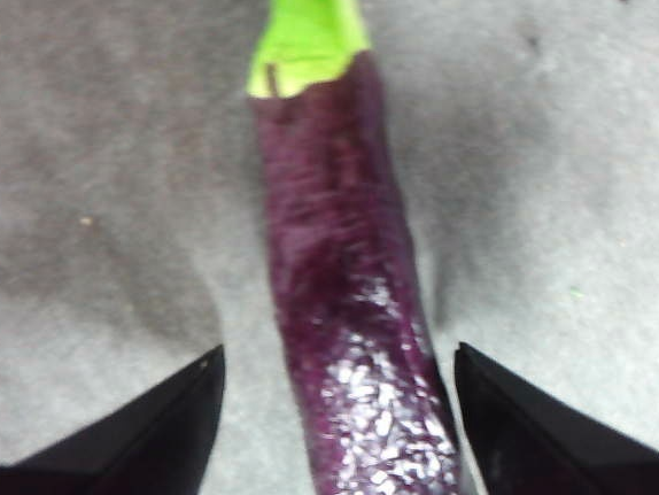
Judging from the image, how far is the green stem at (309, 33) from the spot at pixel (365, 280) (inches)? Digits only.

1.9

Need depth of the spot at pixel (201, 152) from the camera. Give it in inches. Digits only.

5.0

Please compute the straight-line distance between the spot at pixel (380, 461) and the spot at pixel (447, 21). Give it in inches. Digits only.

4.1

